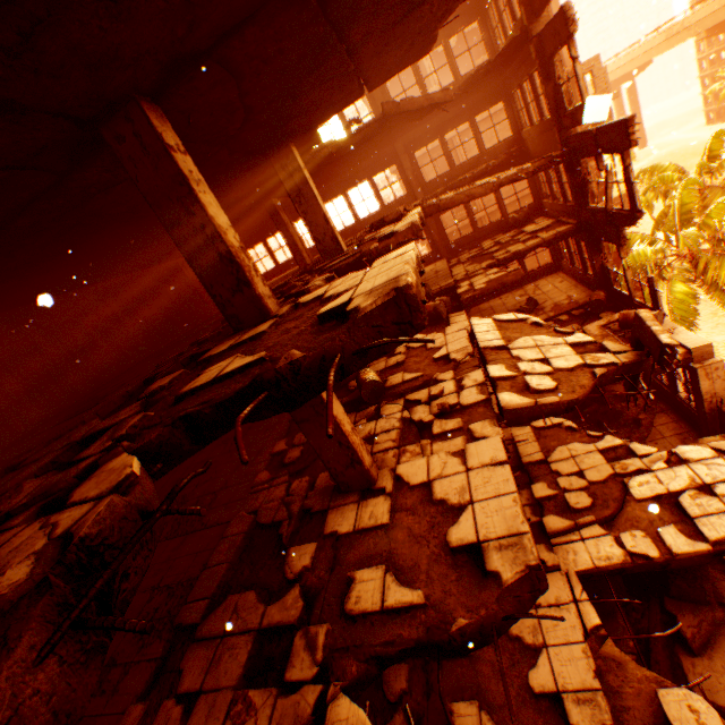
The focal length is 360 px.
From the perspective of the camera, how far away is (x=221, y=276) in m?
4.50

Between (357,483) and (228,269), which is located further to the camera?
(357,483)

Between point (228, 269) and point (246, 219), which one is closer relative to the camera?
point (228, 269)

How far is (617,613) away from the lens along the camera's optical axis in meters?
7.00

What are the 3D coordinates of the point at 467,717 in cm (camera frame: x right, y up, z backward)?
(151, -510, -521)

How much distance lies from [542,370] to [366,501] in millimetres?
3920

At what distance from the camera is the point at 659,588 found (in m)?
6.85

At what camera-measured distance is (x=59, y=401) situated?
363 inches

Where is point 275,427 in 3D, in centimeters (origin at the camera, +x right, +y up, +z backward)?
(-231, -174, -967)

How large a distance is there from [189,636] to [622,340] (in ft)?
39.7

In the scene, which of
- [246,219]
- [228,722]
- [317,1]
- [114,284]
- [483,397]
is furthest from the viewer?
[246,219]

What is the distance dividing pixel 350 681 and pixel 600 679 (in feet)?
12.8

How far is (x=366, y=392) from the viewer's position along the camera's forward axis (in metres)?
7.91

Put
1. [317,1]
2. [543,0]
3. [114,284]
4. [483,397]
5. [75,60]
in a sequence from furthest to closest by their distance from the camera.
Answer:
[114,284]
[543,0]
[483,397]
[317,1]
[75,60]

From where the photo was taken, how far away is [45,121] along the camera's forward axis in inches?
136

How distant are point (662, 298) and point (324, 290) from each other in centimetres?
3546

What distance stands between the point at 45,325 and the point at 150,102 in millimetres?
8454

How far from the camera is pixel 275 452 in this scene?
8.30m

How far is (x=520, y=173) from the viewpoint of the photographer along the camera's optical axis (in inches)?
426

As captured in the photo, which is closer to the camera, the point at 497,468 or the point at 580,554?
the point at 497,468

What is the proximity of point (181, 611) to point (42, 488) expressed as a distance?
3997 millimetres

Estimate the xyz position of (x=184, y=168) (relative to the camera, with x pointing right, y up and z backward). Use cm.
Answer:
(-202, 220, -410)

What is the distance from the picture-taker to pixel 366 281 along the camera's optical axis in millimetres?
3389
